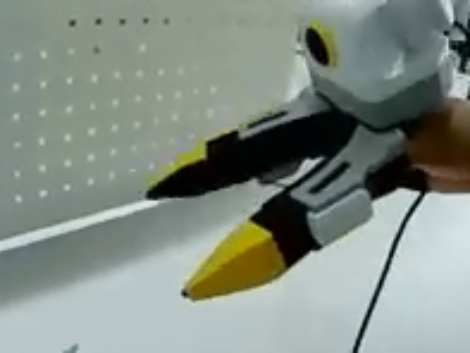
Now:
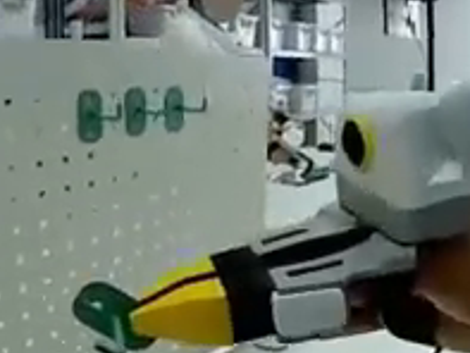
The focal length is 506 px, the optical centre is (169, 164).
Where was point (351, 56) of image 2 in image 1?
out of view
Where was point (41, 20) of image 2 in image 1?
out of view
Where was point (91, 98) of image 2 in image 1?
out of view
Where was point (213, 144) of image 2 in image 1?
out of view
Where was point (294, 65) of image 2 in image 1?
out of view
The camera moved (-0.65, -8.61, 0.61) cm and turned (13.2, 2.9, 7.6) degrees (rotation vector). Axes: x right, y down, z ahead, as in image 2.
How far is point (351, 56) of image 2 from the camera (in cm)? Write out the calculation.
Same point in image 1: out of view, so can't triangulate
Depth by eye ≈ 579.9 cm
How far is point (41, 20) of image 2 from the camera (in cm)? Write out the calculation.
Same point in image 1: out of view, so can't triangulate
Depth by eye ≈ 306.4 cm
